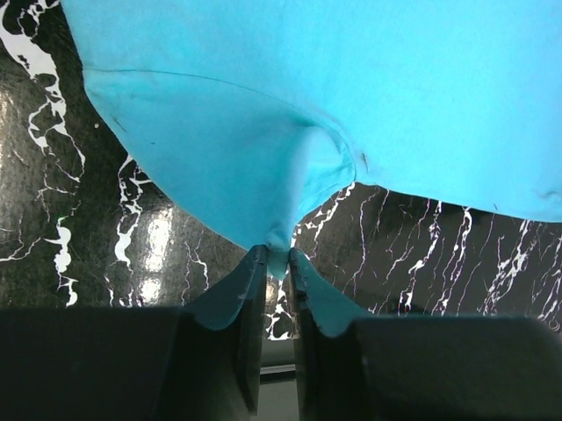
**Question:** how far to the turquoise cloth seen at [255, 107] from the fingertips
**Answer:** 12.2 cm

